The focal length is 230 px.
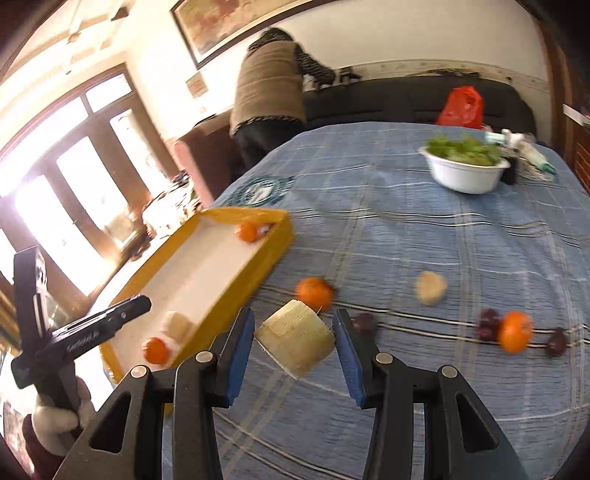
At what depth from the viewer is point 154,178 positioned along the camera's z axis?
107.65 inches

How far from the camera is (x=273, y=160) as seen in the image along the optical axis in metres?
0.599

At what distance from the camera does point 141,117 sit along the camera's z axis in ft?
7.502

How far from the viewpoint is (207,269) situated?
1.124 feet

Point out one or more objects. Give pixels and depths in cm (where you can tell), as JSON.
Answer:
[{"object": "person", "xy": [273, 85], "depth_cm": 85.2}, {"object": "tray", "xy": [273, 251], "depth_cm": 29.1}, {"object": "red bag", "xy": [460, 107]}, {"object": "pale sugarcane chunk", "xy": [297, 338], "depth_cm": 11.5}]

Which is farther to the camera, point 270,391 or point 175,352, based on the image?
point 175,352

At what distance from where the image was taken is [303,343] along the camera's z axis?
4.48 inches

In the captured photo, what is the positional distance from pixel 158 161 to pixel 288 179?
10.549 ft

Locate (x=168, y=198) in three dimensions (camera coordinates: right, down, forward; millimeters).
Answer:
(-1338, -612, 2150)

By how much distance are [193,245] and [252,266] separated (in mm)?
206

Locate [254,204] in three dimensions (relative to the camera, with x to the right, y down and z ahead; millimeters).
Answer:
(-78, -105, 459)

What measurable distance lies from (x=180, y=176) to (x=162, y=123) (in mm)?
1086

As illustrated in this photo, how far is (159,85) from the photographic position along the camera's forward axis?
76.93 inches

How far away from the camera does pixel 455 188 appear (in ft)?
0.853

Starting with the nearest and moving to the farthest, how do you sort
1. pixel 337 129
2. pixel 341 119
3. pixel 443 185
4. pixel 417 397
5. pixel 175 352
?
pixel 417 397
pixel 175 352
pixel 443 185
pixel 337 129
pixel 341 119

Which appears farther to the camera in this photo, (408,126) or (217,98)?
(217,98)

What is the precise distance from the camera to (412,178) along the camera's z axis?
13.00 inches

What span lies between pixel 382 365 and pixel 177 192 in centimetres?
255.6
